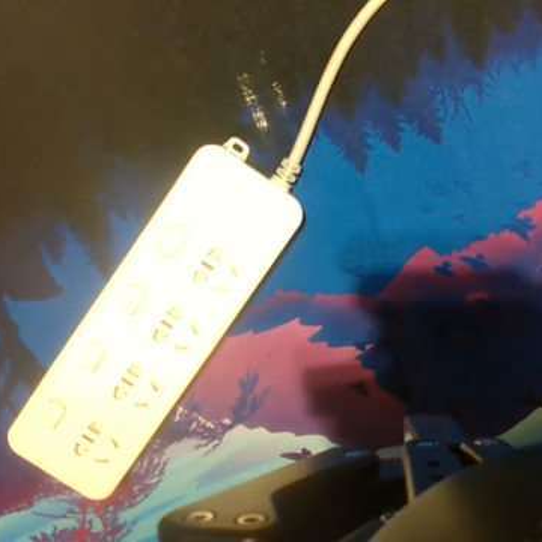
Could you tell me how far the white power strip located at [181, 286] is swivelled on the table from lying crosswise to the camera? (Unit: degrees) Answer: Around 55°.
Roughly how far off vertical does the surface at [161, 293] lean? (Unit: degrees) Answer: Around 88°.
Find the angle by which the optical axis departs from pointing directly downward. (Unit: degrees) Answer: Around 9°.
